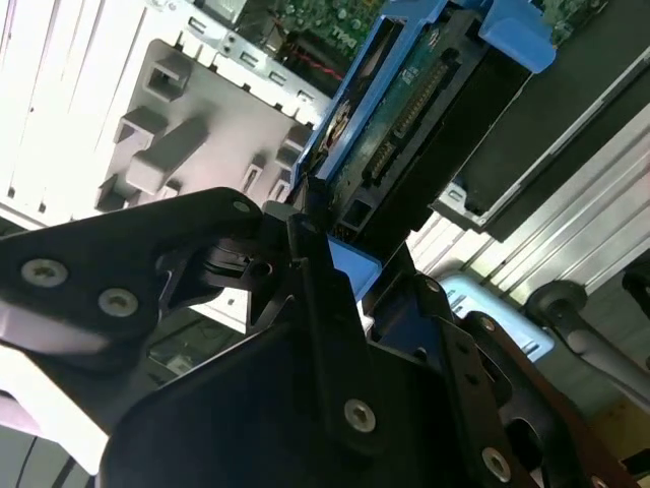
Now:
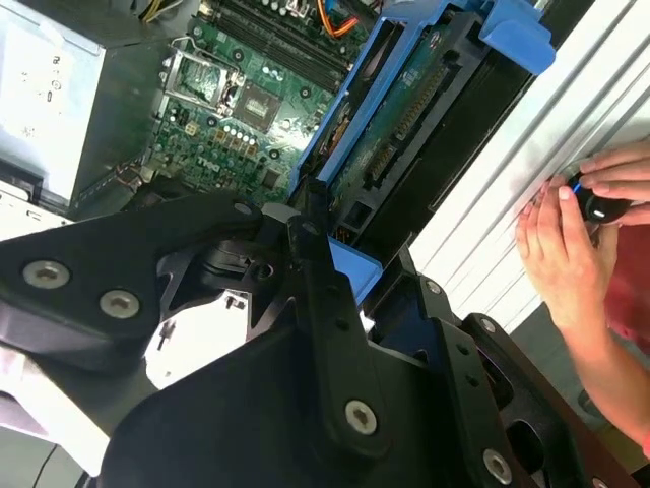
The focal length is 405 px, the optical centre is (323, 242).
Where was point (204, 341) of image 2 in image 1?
hidden
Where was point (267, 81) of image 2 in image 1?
out of view
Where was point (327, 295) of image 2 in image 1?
on the gripper
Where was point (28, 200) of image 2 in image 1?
[194, 3]
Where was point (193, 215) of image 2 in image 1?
on the gripper
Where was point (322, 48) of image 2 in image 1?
out of view
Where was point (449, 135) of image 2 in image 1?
moved
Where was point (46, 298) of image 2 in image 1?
on the gripper
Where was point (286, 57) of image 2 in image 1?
out of view
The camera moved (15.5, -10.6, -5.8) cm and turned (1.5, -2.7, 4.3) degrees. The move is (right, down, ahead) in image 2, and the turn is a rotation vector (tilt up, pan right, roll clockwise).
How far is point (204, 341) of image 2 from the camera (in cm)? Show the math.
Same point in image 1: hidden, so can't triangulate
Depth by eye ≈ 61.8 cm
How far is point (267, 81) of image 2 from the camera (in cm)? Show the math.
Same point in image 1: out of view, so can't triangulate
Depth by eye ≈ 41.0 cm
